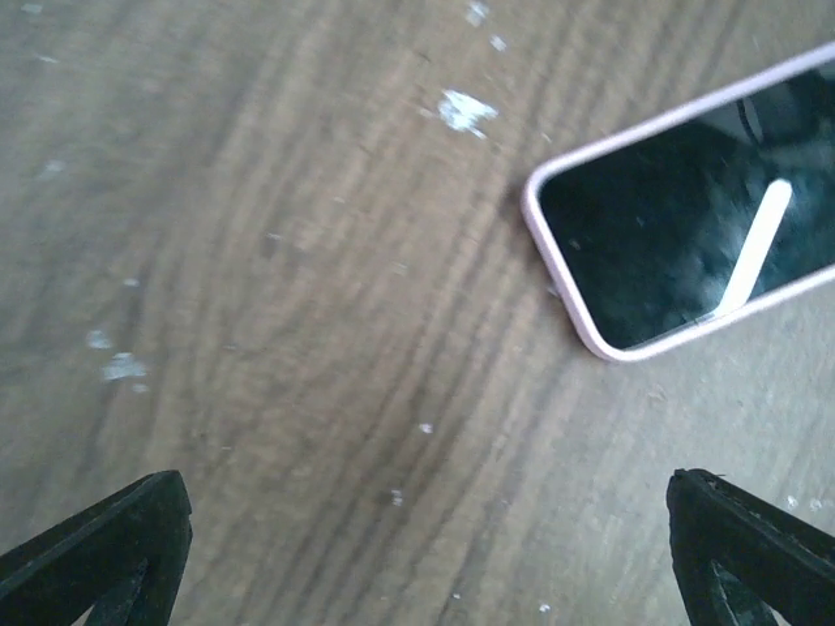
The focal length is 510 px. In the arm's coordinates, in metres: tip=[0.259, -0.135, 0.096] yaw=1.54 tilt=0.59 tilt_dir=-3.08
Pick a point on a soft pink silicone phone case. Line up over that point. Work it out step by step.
Soft pink silicone phone case: pixel (572, 296)
Spot straight below the gripper: (442, 451)
Gap right in the image: about 0.046 m
Gap up in the image: about 0.052 m
Image right, in the arm's axes = (cos(yaw), sin(yaw)) = (cos(1.54), sin(1.54)) = (0.031, 1.000)
Image up, in the arm's axes = (-sin(yaw), cos(yaw)) = (-1.000, 0.031)
Move = gap right * image right + gap up * image up = 0.046 * (0.031, 1.000) + 0.052 * (-1.000, 0.031) = (-0.051, 0.048) m
Target = tip + move = (0.259, -0.135) + (-0.051, 0.048) = (0.208, -0.087) m
Distance to move = sqrt((-0.051)^2 + 0.048^2) = 0.070 m
Lined up already (within 0.02 m)? 0.070 >= 0.02, so no
